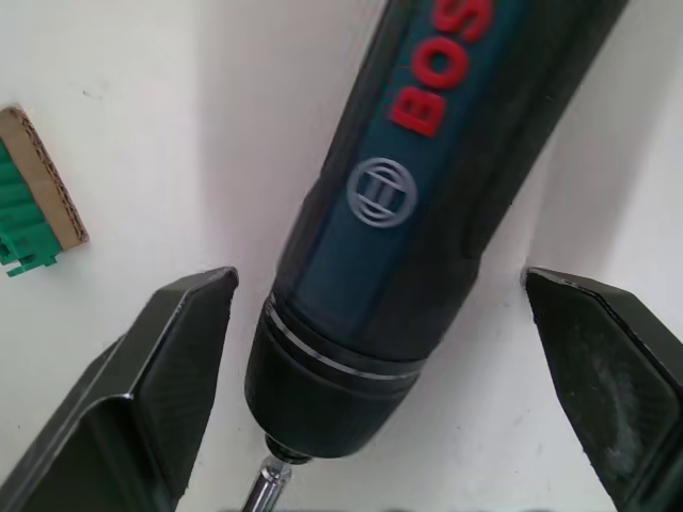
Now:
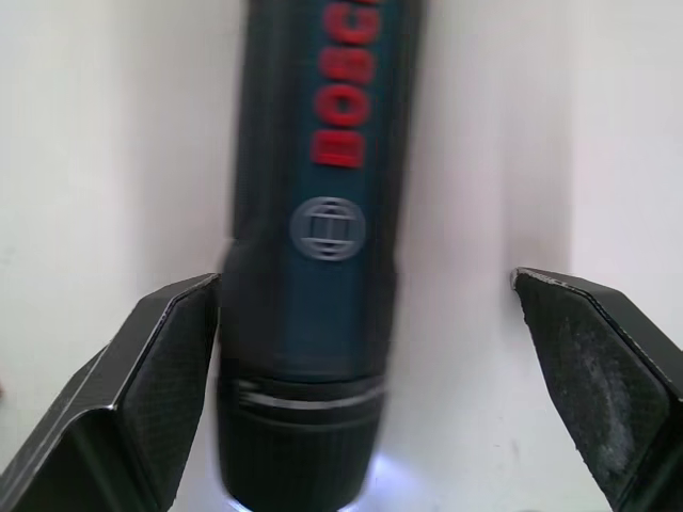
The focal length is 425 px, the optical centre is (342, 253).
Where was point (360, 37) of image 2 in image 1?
moved
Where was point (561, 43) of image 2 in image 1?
out of view
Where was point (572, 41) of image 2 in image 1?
out of view
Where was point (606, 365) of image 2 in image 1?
on the gripper
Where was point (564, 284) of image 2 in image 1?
on the gripper
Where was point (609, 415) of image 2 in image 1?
on the gripper
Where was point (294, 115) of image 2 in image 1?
moved
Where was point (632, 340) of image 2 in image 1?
on the gripper
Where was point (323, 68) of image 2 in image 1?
moved
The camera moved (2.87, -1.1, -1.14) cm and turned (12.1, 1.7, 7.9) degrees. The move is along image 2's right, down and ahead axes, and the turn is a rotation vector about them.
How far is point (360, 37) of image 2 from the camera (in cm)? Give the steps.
Match in image 1: it moved, so can't triangulate
Estimated depth ≈ 7.3 cm
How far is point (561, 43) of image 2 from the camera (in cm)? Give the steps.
Match in image 1: out of view, so can't triangulate
Estimated depth ≈ 10.2 cm
